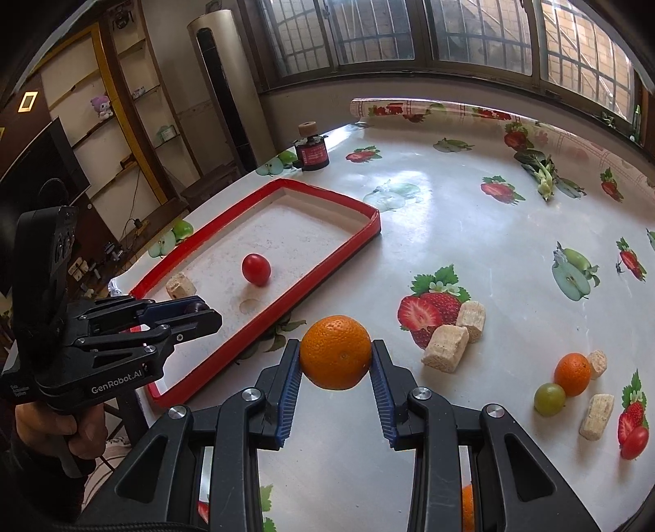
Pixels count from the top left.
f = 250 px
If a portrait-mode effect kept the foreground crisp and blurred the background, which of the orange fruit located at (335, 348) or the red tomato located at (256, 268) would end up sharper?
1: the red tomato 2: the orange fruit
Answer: 2
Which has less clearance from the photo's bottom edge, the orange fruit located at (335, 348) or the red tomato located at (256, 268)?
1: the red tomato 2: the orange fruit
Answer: 2
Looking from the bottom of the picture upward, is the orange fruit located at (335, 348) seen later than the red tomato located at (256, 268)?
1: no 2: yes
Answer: 1
